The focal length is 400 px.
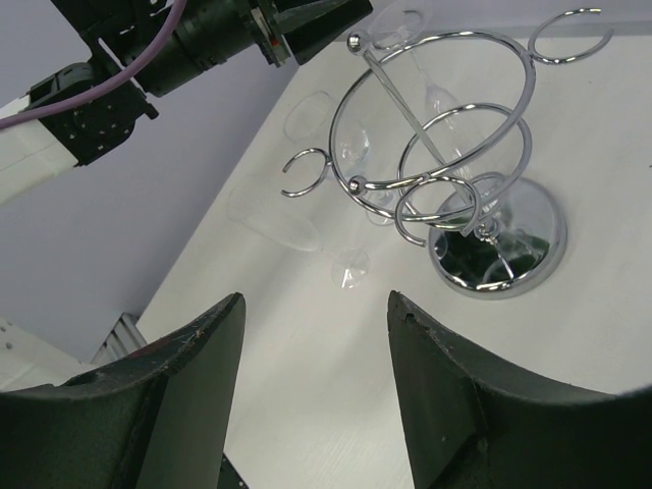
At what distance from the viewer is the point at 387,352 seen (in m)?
0.47

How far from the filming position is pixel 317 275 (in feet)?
1.90

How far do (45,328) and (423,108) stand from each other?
783 millimetres

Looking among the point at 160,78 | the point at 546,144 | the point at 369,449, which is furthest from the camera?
the point at 546,144

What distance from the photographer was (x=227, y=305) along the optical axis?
0.13 m

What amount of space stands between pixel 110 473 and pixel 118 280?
846 mm

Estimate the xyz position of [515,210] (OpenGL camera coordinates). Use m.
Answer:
(0.208, 0.041, -0.434)

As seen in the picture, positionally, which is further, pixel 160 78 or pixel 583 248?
pixel 583 248

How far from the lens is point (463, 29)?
63.5 cm

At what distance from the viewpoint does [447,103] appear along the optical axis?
575mm

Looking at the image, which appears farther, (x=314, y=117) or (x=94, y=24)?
(x=314, y=117)

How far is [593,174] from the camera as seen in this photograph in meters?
0.42

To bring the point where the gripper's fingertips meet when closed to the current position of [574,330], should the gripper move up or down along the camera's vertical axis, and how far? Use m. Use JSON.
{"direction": "down", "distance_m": 0.058}

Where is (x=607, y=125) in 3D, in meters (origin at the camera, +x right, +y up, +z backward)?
(0.309, 0.134, -0.433)

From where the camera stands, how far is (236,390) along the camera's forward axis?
577 millimetres

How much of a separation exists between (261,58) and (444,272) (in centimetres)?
64.6

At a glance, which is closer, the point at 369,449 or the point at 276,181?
the point at 369,449

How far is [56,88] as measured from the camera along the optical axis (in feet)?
1.01

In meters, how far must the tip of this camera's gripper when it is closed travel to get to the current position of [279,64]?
0.28

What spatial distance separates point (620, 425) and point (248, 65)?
0.91 m

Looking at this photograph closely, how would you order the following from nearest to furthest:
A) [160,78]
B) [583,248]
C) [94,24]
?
[94,24] → [160,78] → [583,248]

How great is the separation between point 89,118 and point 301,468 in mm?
428

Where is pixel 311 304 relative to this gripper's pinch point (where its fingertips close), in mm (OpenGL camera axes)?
(-17, -59, -416)

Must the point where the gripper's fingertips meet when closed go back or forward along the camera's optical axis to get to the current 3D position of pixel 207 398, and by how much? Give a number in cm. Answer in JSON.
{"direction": "back", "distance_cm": 5.0}

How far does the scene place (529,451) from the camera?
0.06 m

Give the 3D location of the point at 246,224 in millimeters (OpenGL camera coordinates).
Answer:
(-145, 42, -726)
